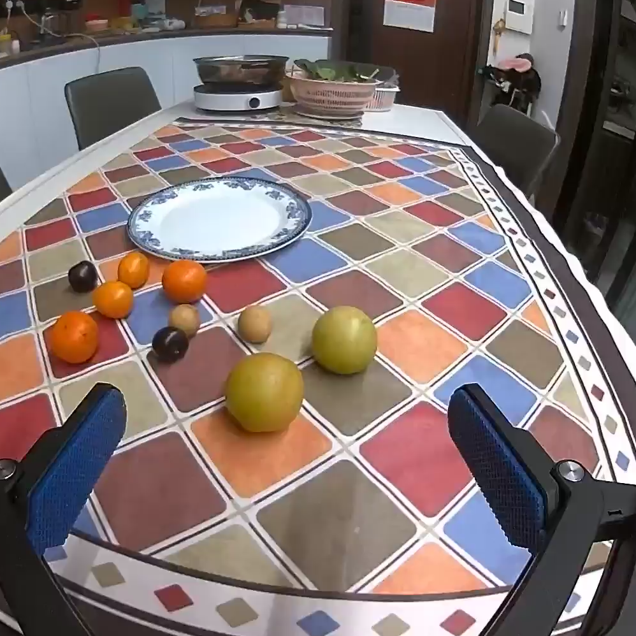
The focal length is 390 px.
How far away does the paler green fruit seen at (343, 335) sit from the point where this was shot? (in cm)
26.0 centimetres
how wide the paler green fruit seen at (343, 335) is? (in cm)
4.4 centimetres
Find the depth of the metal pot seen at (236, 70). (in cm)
88.5 centimetres
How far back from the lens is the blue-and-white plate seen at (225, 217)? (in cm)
46.7 centimetres
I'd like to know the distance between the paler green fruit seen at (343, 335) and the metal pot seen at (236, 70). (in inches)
33.1 inches
